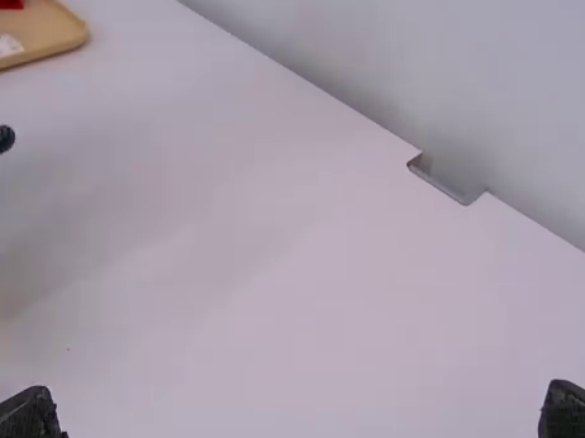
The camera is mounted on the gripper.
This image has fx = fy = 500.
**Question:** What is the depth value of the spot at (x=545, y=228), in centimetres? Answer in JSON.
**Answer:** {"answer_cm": 39.0}

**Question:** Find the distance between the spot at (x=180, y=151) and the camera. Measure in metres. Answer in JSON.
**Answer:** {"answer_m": 0.416}

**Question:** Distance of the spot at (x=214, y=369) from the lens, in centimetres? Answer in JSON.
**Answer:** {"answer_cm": 28.2}

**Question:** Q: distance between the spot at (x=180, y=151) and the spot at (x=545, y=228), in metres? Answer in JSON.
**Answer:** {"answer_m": 0.302}

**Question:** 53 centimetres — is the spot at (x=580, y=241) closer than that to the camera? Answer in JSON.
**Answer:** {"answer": true}

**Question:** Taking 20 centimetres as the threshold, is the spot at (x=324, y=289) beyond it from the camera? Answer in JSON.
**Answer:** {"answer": true}

